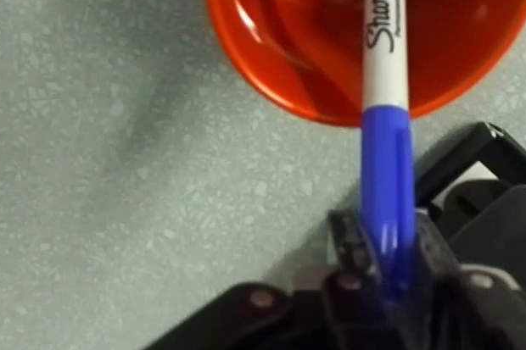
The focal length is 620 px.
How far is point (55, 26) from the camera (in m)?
0.254
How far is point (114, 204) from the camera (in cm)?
30.0
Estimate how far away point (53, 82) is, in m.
0.266
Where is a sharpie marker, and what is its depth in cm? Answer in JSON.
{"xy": [384, 118], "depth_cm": 16.2}
